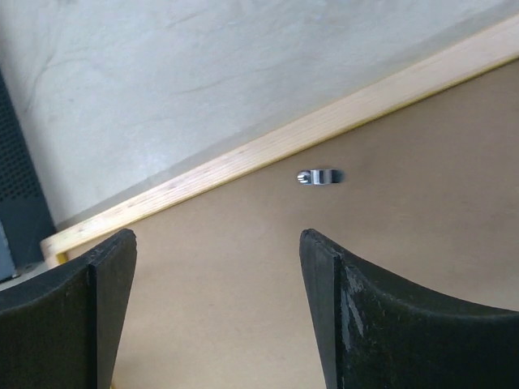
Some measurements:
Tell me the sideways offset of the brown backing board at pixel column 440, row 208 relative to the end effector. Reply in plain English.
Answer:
Best guess: 10.5cm to the right.
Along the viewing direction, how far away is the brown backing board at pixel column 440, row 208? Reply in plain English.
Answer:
16.5cm or so.
